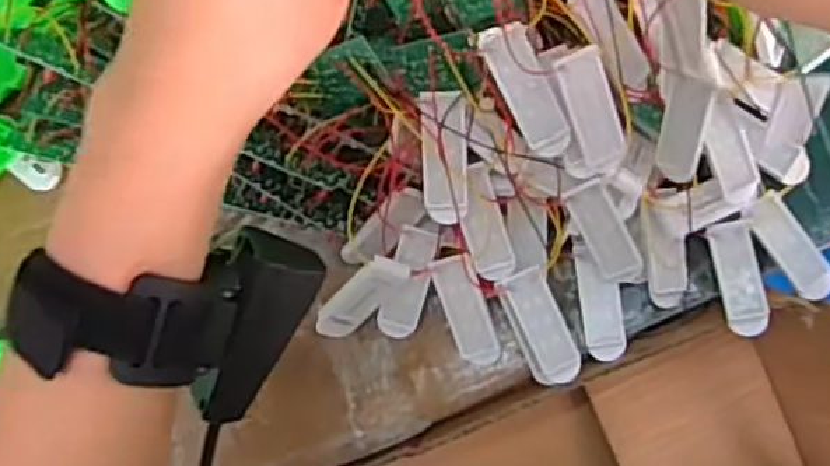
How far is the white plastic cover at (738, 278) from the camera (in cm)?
44.0
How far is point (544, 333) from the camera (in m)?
0.433
